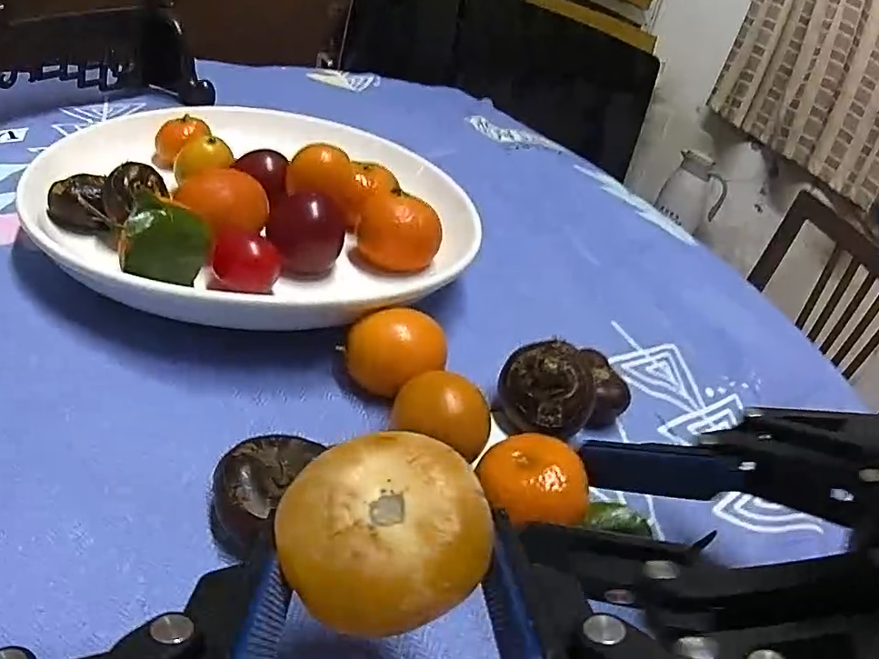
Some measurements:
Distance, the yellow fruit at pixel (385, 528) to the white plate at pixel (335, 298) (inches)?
5.0 in.
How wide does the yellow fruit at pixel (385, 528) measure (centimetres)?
4.1 cm.
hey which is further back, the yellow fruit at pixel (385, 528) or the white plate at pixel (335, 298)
The white plate.
